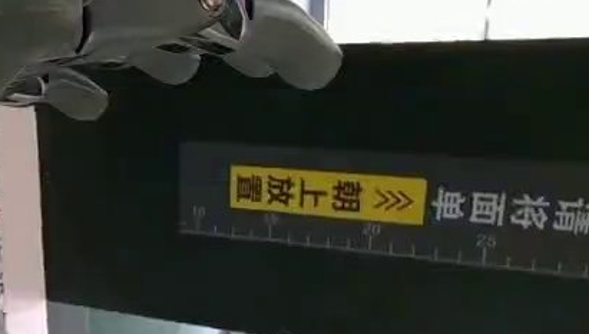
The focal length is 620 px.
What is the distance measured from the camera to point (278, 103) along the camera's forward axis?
0.944 ft

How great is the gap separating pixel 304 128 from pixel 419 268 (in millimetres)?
80

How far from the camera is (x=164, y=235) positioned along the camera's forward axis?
312mm

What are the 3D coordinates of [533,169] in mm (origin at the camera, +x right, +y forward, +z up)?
(92, 262, -2)

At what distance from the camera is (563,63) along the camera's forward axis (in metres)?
0.255

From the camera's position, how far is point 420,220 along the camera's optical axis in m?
0.277

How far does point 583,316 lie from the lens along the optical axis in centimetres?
26.4

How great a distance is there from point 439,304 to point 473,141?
7.2cm

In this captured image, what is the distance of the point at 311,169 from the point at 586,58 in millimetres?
112

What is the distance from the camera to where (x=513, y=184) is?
0.265 metres

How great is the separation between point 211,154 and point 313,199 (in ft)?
0.178

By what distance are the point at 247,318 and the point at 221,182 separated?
0.070 m

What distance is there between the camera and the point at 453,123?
26.8 cm

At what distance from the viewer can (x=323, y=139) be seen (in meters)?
0.284

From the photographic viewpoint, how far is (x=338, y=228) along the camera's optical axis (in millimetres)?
287

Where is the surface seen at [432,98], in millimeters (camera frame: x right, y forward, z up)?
(55, 269, 27)

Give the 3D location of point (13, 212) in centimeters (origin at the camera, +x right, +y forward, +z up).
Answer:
(-14.9, 30.7, -2.4)

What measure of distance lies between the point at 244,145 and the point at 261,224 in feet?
0.127
